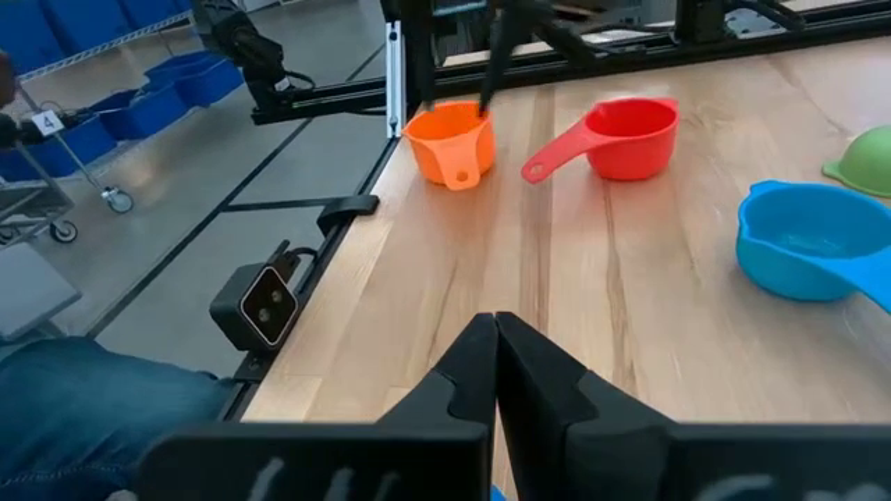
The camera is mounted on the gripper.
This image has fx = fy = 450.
How far left or right of the fingertips is the orange cup @ (450, 166)?
0.9 centimetres left.
I need the approach-axis distance from the fingertips to the orange cup @ (450, 166).
31.1 centimetres.
In the approach direction, what's the distance between the fingertips and the light blue cup @ (815, 227)?
16.3 centimetres.
How much space is there between your fingertips and the red cup @ (623, 144)?
28.9 centimetres.
What lateral correction lines the TCP up with the light blue cup @ (815, 227)?
21.1 centimetres right.
